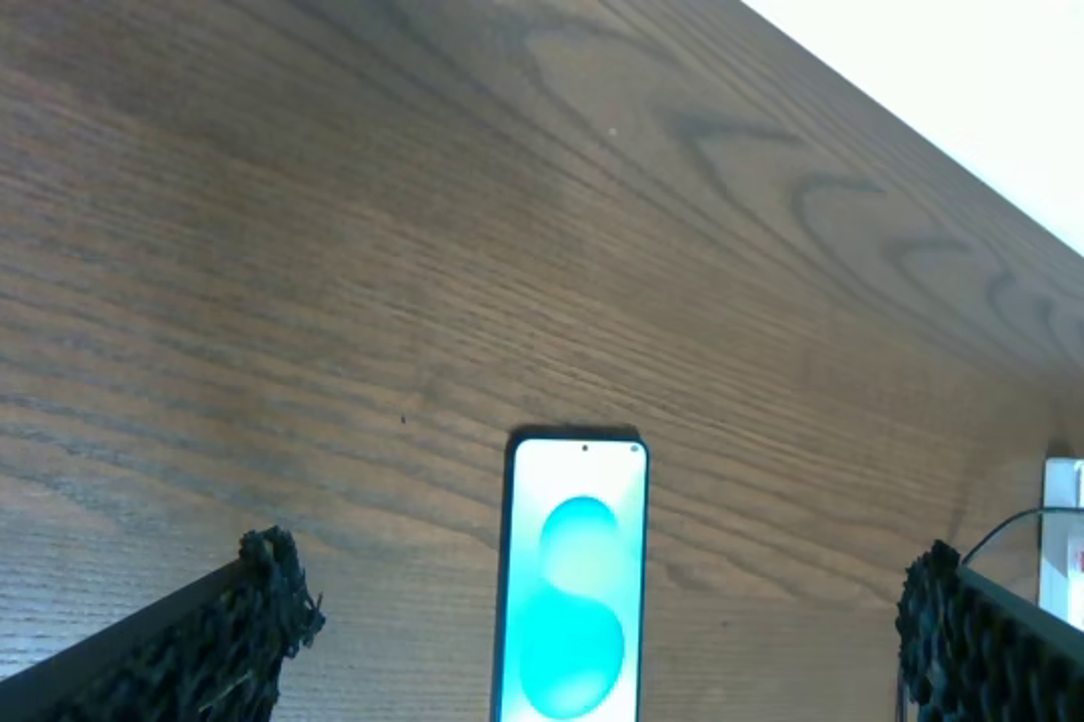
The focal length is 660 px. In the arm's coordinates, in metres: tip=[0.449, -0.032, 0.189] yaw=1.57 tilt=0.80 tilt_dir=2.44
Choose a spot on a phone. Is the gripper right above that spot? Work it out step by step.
Phone: at (573, 522)
Going straight down, the gripper lands at: (326, 493)
Gap right in the image ~ 0.107 m
Gap up in the image ~ -0.015 m
Image right, in the arm's axes = (cos(yaw), sin(yaw)) = (cos(1.57), sin(1.57)) = (0.001, 1.000)
Image up, in the arm's axes = (-sin(yaw), cos(yaw)) = (-1.000, 0.001)
Move = gap right * image right + gap up * image up = 0.107 * (0.001, 1.000) + (-0.015) * (-1.000, 0.001) = (0.015, 0.107) m
Goal = tip + move = (0.449, -0.032) + (0.015, 0.107) = (0.464, 0.075) m
Length of the move = sqrt(0.015**2 + 0.107**2) = 0.108 m
Lined up (within 0.02 m)? 0.108 >= 0.02, so no
